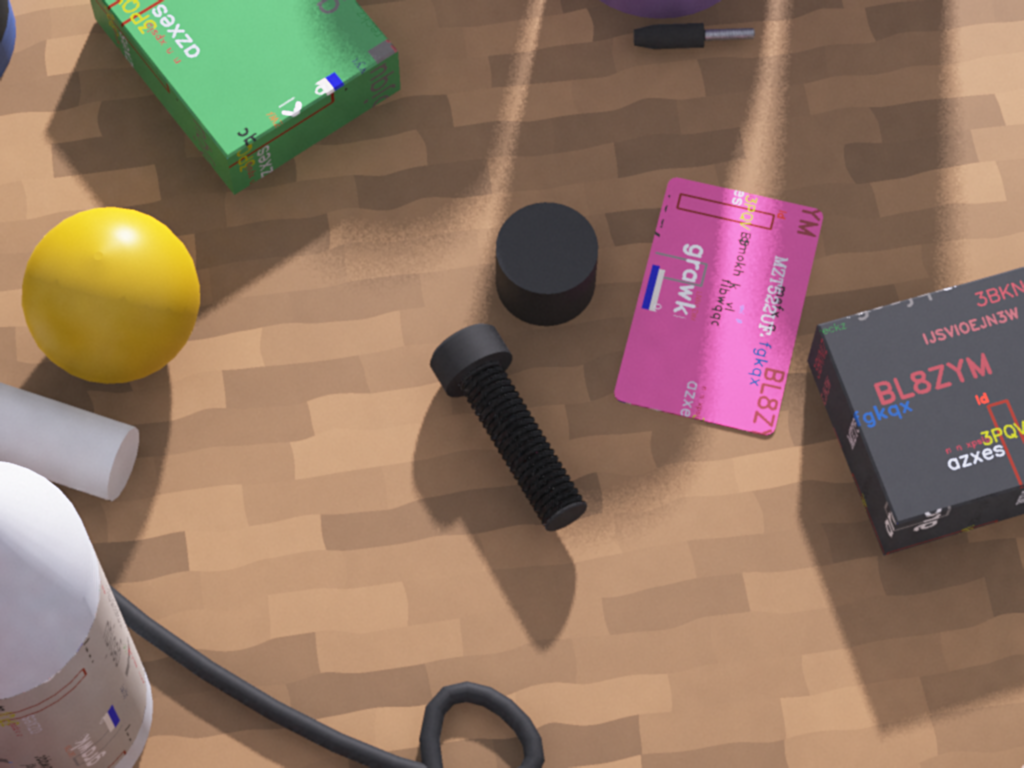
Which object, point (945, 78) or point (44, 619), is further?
point (945, 78)

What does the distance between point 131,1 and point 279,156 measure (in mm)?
73

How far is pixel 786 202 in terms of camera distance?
0.855m

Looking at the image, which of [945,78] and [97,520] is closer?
[97,520]

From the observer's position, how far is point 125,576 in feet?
2.625

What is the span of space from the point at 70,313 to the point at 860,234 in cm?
26.6

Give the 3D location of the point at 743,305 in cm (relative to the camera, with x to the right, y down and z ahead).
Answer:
(7.7, -2.6, 83.9)

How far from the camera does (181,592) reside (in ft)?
2.619

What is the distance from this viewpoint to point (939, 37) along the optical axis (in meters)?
0.883

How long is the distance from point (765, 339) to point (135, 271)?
0.686 ft

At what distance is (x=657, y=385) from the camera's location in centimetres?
82.7

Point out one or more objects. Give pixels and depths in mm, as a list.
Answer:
- plug [685,35]: 873 mm
- ball [110,295]: 781 mm

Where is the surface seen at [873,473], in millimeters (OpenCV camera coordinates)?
(113, 28, 788)

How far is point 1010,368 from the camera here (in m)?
0.799

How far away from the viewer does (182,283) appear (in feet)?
2.610

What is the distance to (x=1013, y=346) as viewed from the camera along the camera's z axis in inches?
31.59

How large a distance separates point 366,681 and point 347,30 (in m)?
0.223

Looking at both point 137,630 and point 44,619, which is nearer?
point 44,619
